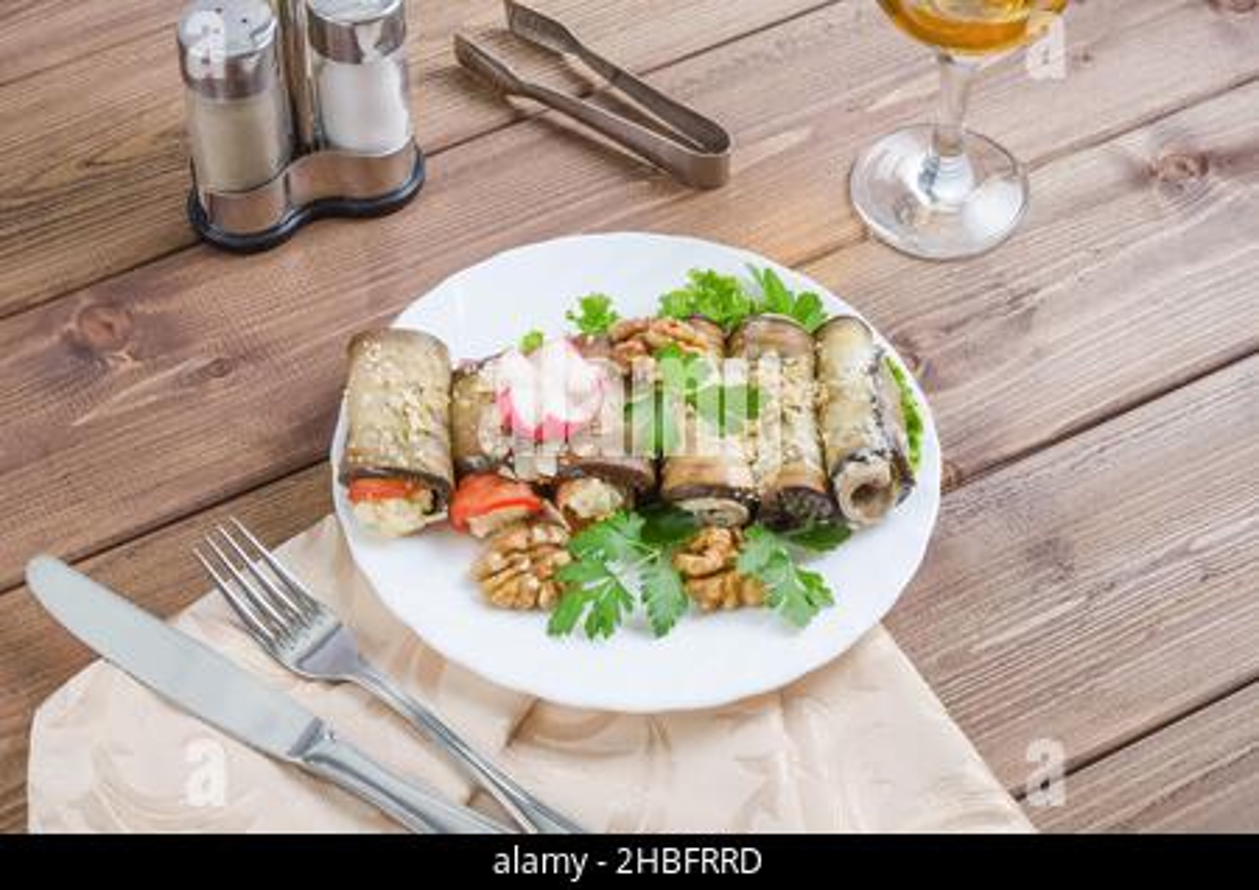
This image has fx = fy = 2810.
The physical width of the table knife seen at [233, 698] comes out to 2.2cm.
The white plate seen at [625, 656] is approximately 19.7cm in width.
The camera's distance to the white plate seen at [625, 656] comes out to 102.7cm.
